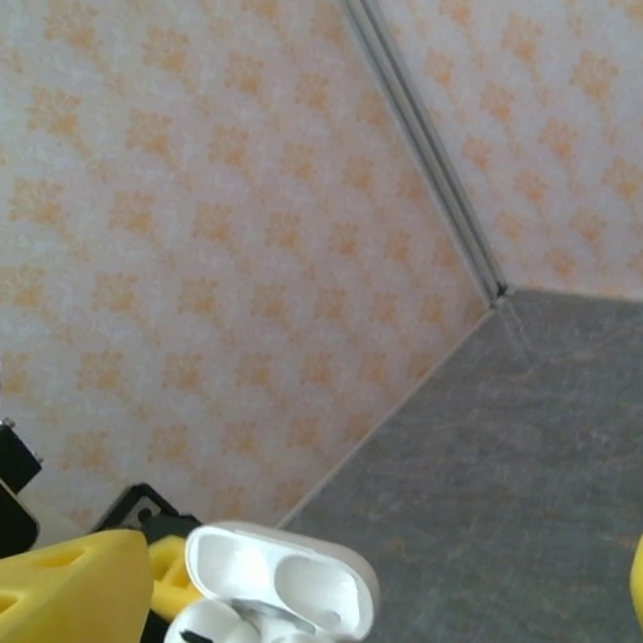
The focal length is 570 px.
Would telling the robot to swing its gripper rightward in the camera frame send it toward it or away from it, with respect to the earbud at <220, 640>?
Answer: Away from it
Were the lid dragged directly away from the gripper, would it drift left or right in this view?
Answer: Left
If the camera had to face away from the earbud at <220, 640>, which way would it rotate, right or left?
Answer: Right
